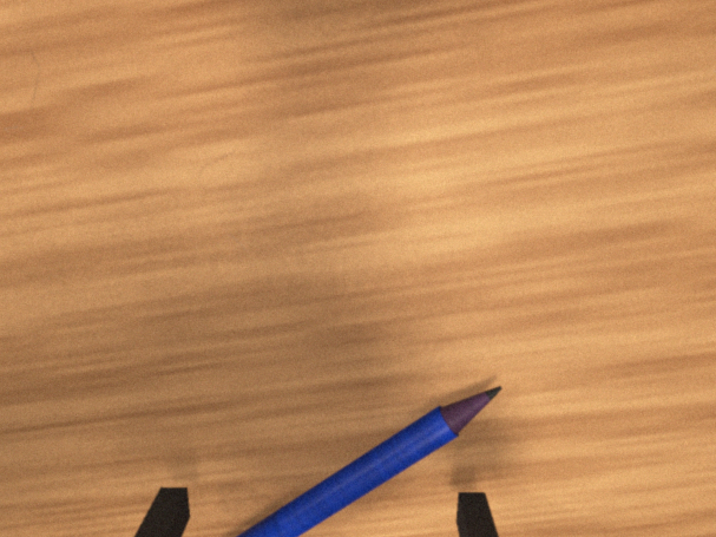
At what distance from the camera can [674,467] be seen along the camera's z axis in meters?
0.158

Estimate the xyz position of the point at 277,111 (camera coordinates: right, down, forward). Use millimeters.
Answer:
(-19, -38, 131)

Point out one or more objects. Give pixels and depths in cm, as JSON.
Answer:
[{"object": "pen", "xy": [360, 477], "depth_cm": 15.1}]

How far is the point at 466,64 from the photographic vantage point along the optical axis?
0.417 feet

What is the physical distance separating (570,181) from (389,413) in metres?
0.080

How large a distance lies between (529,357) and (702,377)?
4.9 centimetres

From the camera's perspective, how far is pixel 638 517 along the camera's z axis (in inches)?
6.42

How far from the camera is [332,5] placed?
0.407 ft

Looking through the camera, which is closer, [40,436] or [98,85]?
[98,85]

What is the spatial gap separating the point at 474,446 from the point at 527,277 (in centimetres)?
5.3

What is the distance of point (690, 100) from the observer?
128 mm

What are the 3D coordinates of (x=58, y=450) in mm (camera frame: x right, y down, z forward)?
(-89, 54, 161)

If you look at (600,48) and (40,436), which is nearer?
(600,48)

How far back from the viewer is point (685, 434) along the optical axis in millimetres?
155

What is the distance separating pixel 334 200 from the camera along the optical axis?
5.40 inches

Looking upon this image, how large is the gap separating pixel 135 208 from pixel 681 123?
0.137 metres

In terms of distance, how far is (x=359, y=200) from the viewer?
0.137 metres
